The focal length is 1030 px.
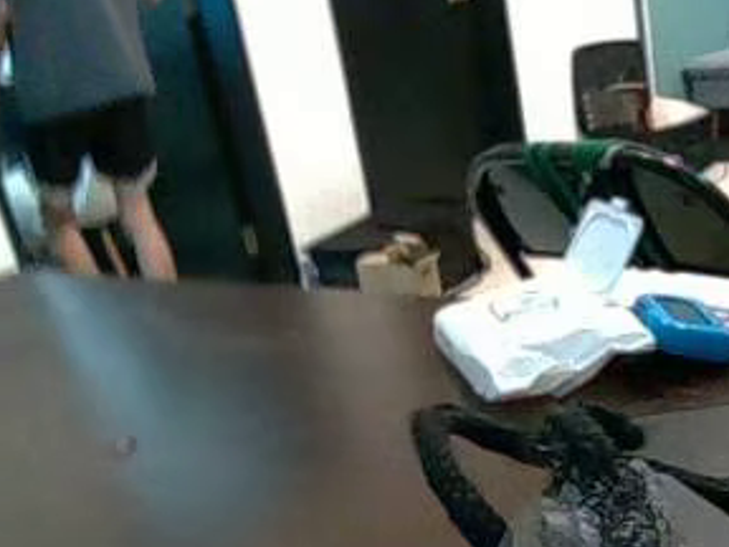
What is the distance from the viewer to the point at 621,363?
0.557 metres

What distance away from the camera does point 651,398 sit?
0.508 metres

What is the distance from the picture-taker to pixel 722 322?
1.763 feet

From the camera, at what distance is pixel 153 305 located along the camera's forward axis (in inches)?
37.03

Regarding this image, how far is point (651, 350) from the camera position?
0.551 metres

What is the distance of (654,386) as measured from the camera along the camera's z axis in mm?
520

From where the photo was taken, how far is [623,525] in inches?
3.51

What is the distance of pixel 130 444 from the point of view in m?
0.625
